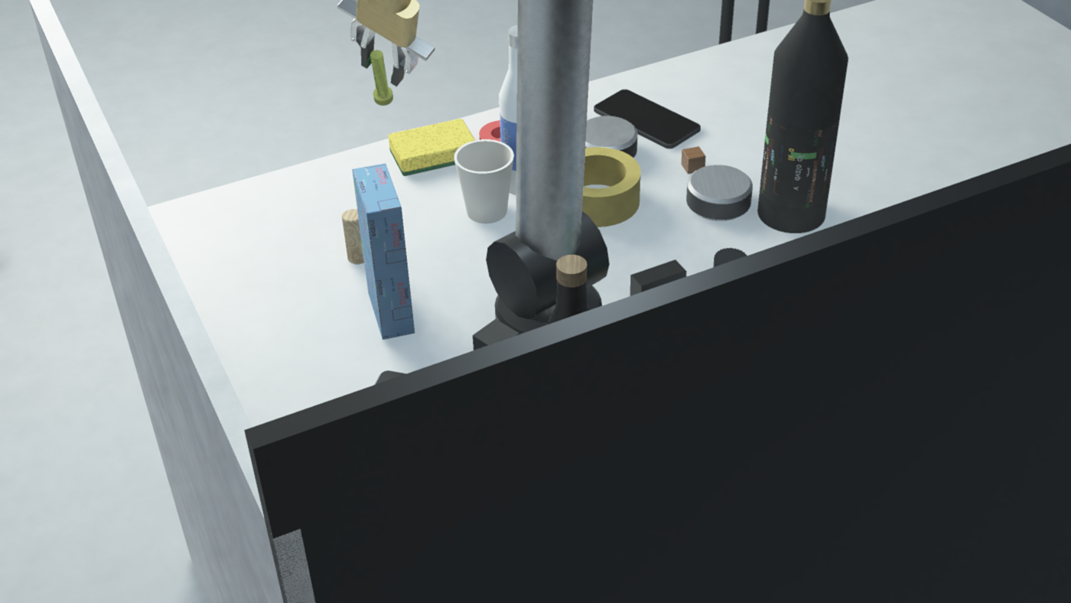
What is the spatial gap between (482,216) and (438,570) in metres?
0.765

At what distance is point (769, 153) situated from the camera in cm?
169.1

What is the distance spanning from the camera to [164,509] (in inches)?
91.80

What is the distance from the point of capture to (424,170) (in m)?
1.858

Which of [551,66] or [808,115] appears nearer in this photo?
[551,66]

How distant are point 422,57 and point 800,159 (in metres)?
0.476

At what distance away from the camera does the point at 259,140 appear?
3196 millimetres

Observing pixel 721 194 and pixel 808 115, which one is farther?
pixel 721 194

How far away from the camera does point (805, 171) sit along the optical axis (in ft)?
5.501

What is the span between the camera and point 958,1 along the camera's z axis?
2194 mm

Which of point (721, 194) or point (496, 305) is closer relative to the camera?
point (496, 305)

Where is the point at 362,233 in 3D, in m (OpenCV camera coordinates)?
(-0.201, -0.079, 1.581)

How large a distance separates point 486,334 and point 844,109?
2.359ft

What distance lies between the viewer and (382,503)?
38.92 inches

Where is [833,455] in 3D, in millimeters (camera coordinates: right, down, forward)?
(269, 139, 1229)

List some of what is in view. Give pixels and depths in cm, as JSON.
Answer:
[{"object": "cup", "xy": [485, 179], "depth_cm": 171.1}, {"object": "bolt", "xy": [380, 79], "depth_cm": 168.7}]

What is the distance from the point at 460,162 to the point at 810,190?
44.5cm

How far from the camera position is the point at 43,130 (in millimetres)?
3249
